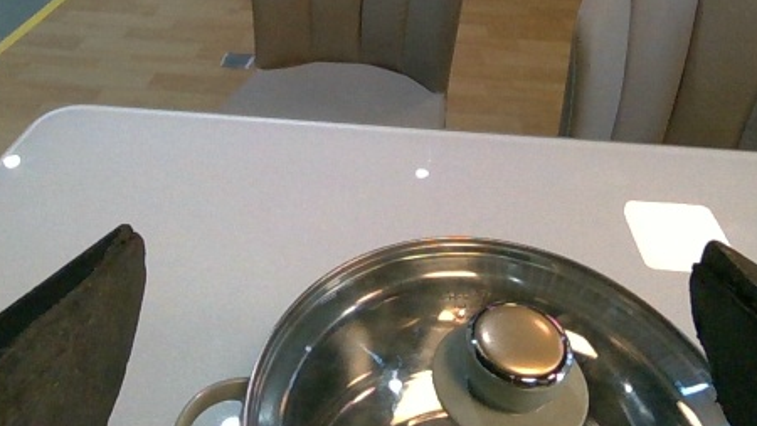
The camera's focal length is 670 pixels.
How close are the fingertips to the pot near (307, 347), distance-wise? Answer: About 11.2 inches straight-line.
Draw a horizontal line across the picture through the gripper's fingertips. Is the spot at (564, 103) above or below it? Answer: The spot at (564, 103) appears above the gripper's fingertips in the picture.
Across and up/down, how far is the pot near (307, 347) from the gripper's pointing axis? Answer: Shift 1.3 inches left and 8.7 inches down.
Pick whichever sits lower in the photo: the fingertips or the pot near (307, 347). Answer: The pot near (307, 347) is lower in the photo.
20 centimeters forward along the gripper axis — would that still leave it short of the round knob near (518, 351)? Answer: no
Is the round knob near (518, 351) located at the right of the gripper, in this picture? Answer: yes
